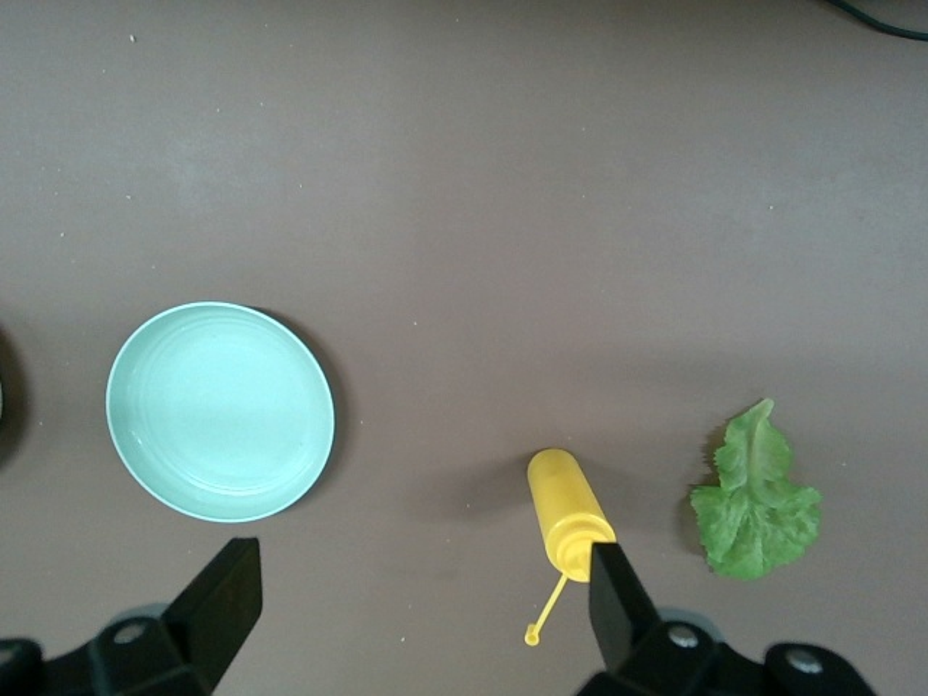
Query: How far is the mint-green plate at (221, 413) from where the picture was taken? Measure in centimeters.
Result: 50.3 centimeters
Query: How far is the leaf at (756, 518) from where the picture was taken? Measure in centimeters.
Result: 50.8 centimeters
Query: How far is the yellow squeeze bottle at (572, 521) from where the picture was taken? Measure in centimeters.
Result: 37.9 centimeters
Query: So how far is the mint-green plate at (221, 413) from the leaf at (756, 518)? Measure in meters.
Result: 0.495 meters
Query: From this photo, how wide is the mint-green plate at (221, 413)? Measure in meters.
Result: 0.196 meters
